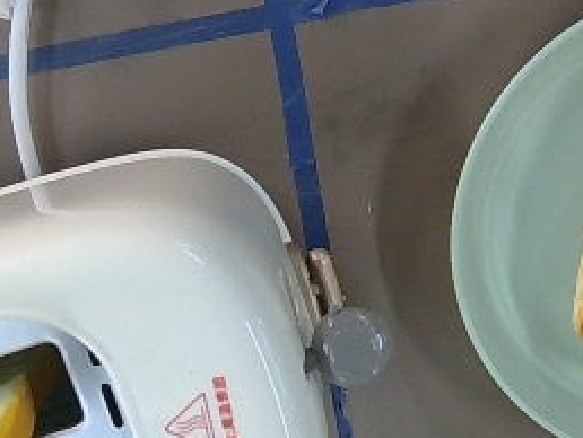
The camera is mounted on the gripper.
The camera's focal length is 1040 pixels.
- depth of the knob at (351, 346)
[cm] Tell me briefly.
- Along the camera's viewing axis, the knob at (351, 346) is 31.1 centimetres out.
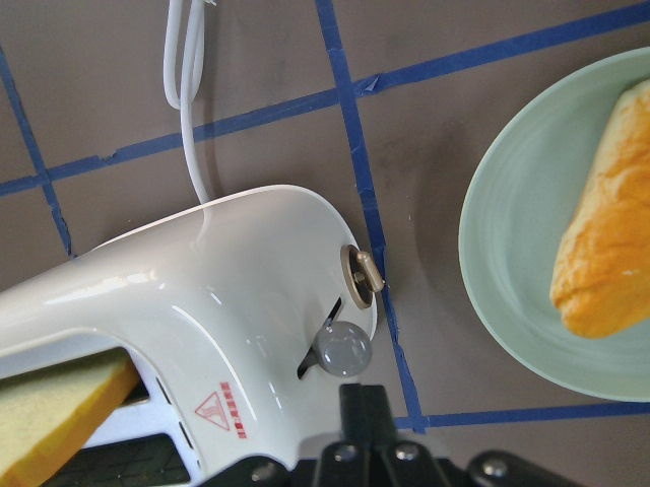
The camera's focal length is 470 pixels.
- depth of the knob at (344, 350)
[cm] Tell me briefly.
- Along the camera's viewing axis, the knob at (344, 350) is 18.8 centimetres out.
